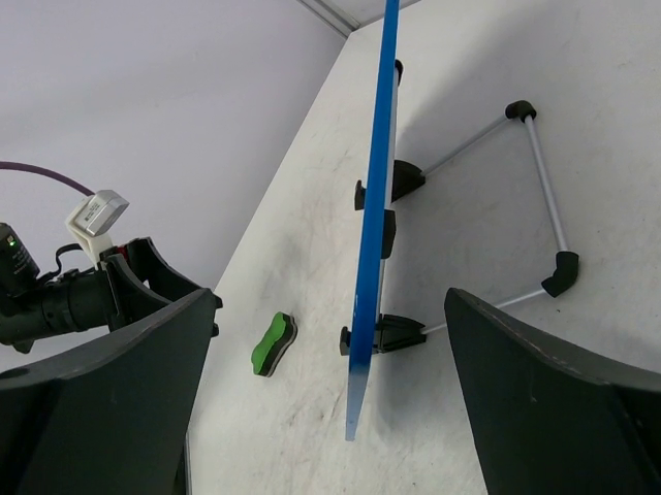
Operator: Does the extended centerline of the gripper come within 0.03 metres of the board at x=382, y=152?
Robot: no
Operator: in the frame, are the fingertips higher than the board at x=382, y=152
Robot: no
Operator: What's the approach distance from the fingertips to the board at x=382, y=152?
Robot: 0.030 metres
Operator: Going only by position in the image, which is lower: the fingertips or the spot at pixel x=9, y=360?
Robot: the spot at pixel x=9, y=360
